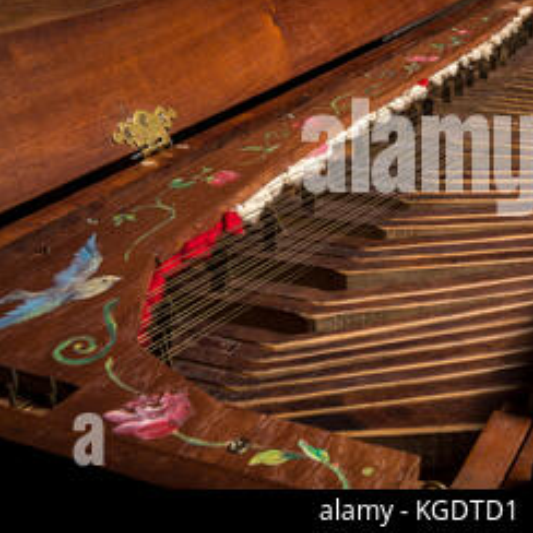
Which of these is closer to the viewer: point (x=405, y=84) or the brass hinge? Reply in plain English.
The brass hinge, it seems.
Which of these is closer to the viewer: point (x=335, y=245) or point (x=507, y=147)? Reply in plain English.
Point (x=335, y=245), it seems.
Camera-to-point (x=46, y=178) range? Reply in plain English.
Close to 59.2 centimeters.
